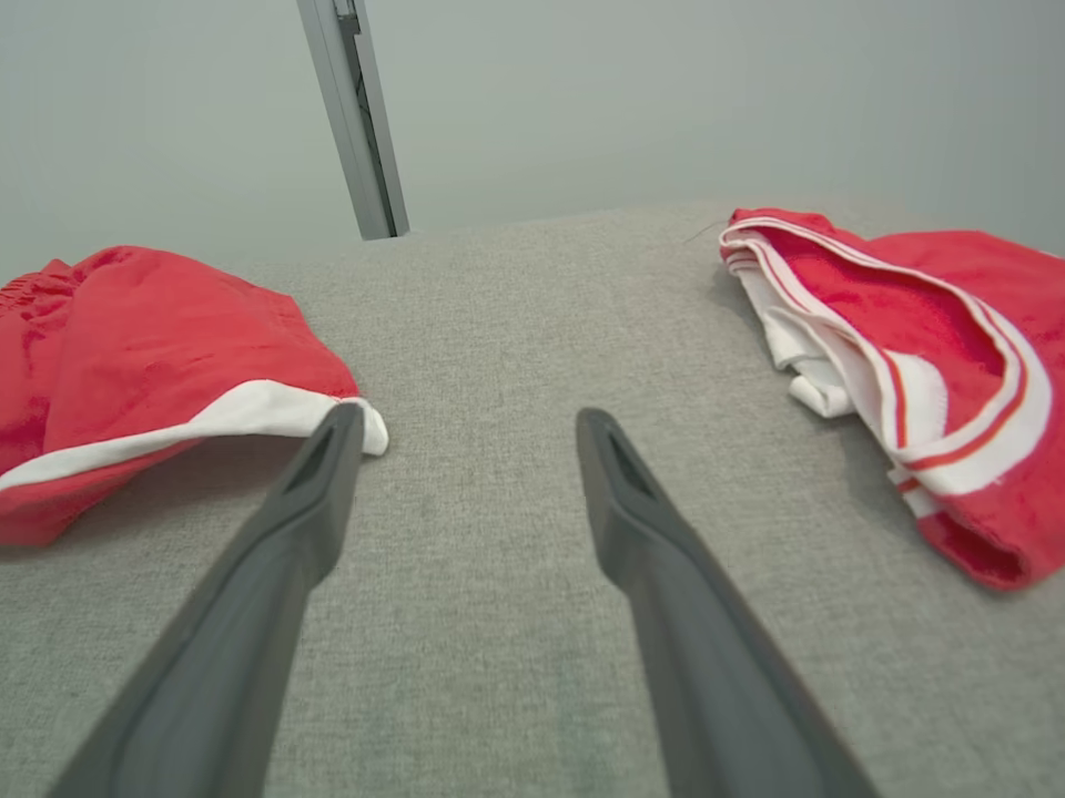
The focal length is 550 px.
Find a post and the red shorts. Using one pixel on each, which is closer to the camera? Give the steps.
Post: at (353, 110), depth ~ 62.2 cm
Red shorts: at (102, 343), depth ~ 21.5 cm
Comparison: 21.5 < 62.2
Closer: red shorts
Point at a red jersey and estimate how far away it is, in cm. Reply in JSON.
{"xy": [990, 366], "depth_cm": 18.6}
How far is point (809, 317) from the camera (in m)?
0.22
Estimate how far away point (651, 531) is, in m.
0.08
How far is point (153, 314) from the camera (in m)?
0.23
